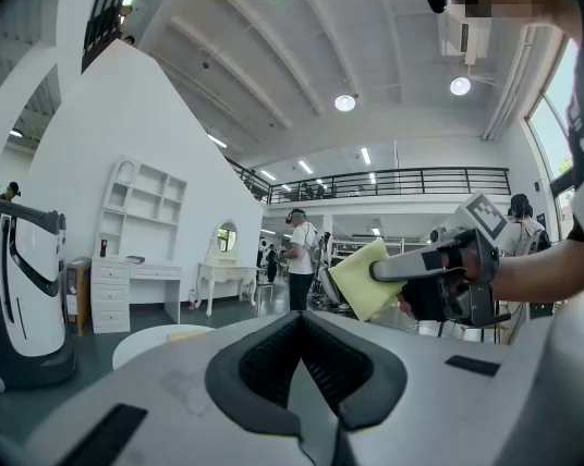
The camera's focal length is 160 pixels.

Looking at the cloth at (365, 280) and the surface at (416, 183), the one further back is the surface at (416, 183).
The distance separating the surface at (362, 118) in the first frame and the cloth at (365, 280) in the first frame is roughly 6.52m.
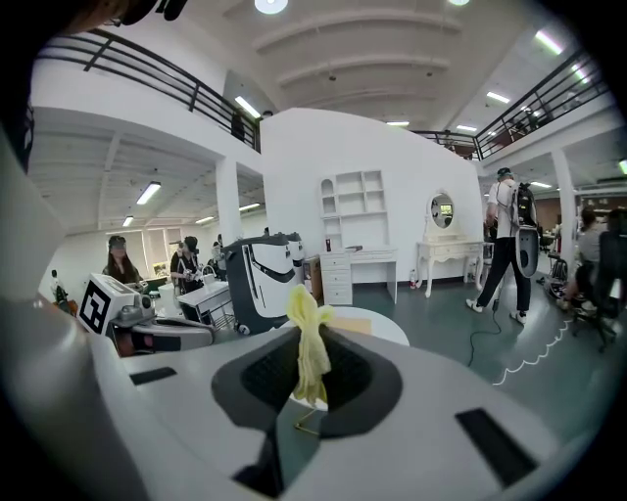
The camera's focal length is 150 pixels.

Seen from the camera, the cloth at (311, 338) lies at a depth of 0.09m.
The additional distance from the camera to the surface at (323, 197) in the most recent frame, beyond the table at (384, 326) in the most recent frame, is 1.66m.
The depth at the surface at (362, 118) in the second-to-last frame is 4.73m.
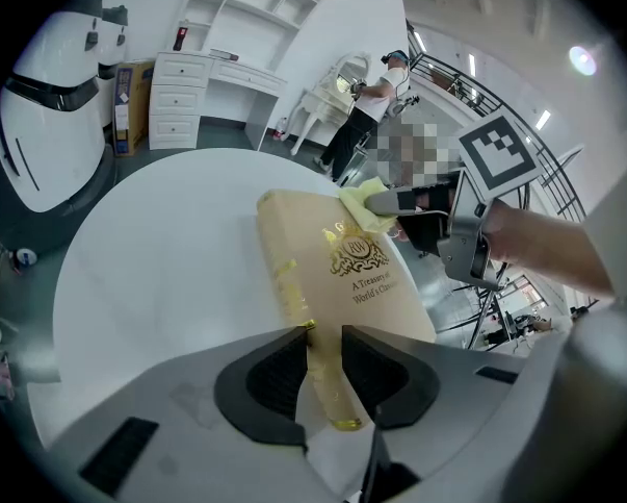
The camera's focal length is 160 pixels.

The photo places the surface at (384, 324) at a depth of 0.12m.
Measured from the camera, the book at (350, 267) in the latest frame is 0.14m away.
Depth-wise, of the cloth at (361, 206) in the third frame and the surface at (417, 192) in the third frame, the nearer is the surface at (417, 192) in the third frame.
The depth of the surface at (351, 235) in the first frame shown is 6.93m.
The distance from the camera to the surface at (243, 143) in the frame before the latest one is 2.01m.
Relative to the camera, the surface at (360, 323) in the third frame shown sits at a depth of 0.12m.
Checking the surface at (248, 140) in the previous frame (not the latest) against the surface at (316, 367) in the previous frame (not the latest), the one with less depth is the surface at (316, 367) in the previous frame (not the latest).
